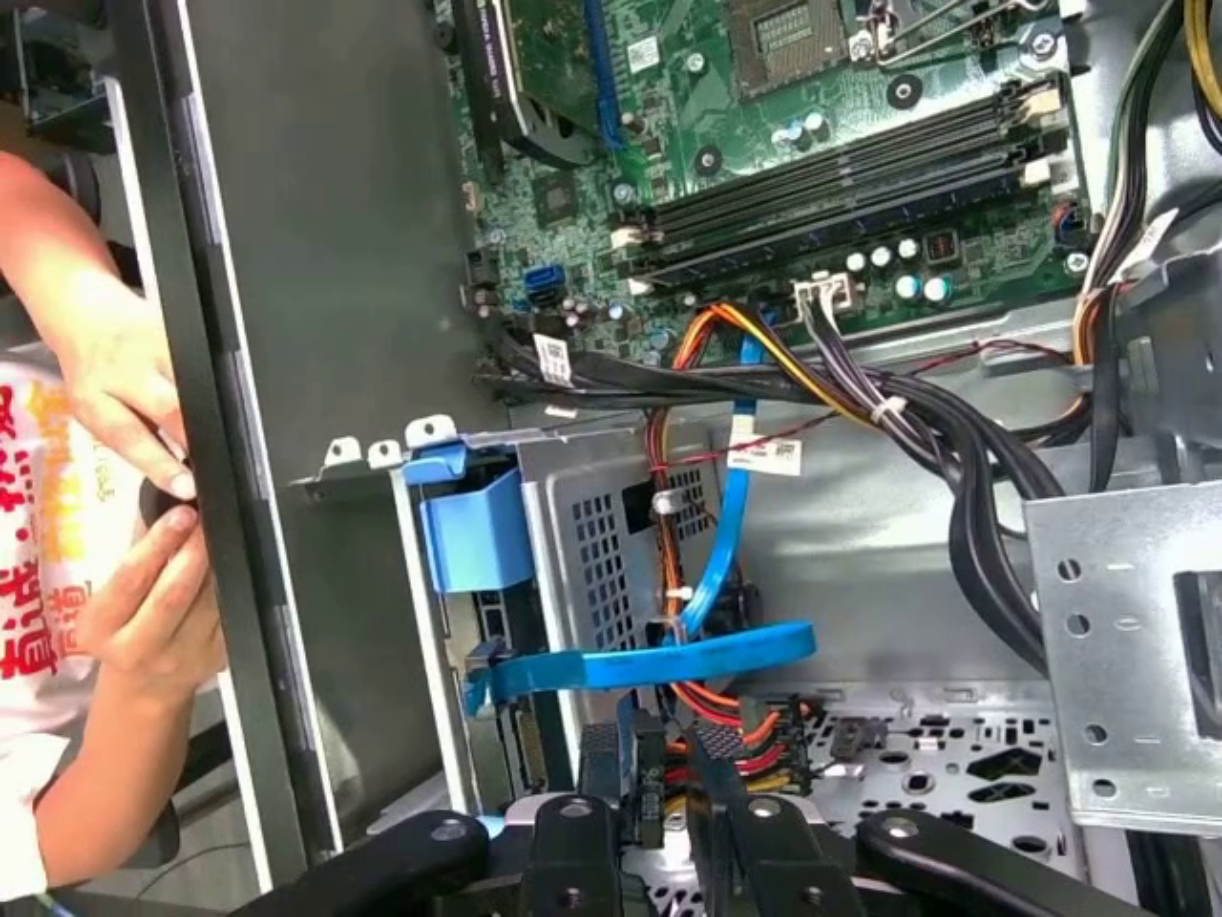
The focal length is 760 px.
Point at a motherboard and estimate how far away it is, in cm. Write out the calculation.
Position in the image: (673, 157)
Edge pixels: (464, 182), (1081, 182)
Apparent size = 1081 - 464 = 617 px
Real size ≈ 25.0 cm
Distance from the camera = focal length * real size / apparent size = 760 * 25.0 / 617 = 30.8 cm
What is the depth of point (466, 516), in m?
0.201
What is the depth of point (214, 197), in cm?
22.0
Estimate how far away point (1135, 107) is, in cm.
23.3
